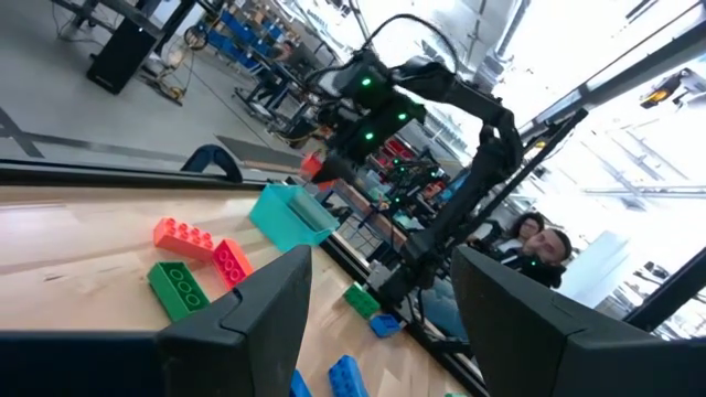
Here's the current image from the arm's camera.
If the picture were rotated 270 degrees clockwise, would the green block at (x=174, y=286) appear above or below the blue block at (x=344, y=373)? Below.
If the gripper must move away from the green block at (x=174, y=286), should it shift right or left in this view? Right.
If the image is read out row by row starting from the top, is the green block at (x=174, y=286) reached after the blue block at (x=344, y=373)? No.
